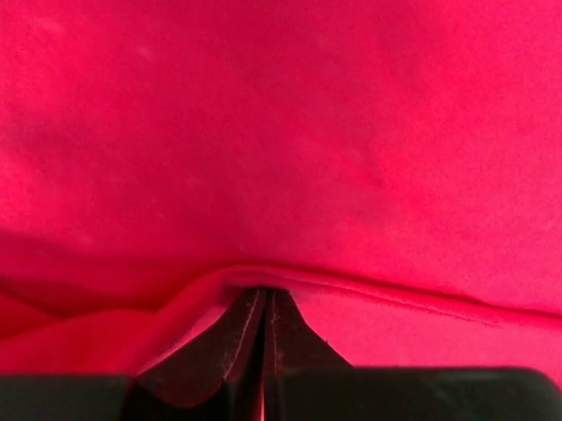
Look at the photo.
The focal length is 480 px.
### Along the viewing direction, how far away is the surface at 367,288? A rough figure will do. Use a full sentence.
Along the camera's viewing axis, the surface at 367,288 is 145 mm out.

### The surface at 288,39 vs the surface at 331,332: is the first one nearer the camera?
Yes

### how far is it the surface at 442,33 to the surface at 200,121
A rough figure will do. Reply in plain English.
Straight-line distance, the surface at 442,33 to the surface at 200,121: 53 mm.

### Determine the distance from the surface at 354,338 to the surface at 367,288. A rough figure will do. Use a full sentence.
From the surface at 354,338 to the surface at 367,288 it is 27 mm.

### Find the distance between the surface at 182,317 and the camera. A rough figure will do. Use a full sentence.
The camera sees the surface at 182,317 at a depth of 137 mm.

